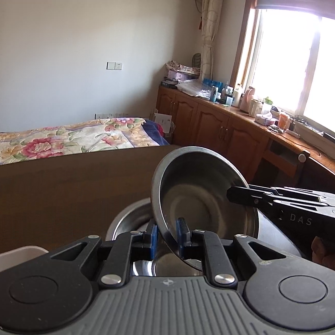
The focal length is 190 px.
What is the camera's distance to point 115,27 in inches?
62.83

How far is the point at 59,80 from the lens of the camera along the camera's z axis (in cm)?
162.0

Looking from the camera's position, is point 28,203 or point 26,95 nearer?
point 28,203

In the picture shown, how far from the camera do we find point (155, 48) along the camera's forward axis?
1.956 meters

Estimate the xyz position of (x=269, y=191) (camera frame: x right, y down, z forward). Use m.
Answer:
(0.123, 0.027, 0.207)

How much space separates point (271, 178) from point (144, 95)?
1698 millimetres

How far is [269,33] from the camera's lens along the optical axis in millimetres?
1383

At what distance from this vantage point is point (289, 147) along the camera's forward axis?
3.422ft

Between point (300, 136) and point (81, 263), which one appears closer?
point (81, 263)

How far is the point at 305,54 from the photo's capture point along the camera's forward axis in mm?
1145

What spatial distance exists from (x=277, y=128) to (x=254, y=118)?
0.254 meters

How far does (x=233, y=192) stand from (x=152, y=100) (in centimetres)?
229.4

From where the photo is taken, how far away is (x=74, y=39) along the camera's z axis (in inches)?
57.71

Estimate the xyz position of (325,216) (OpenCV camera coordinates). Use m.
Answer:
(0.129, 0.038, 0.113)

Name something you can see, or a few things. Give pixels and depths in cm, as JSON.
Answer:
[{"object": "dark brown wooden bench", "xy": [51, 190], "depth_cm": 31.8}]

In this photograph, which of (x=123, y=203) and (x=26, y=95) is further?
(x=26, y=95)

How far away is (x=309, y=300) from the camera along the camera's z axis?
0.037m

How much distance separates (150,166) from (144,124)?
1.046 m
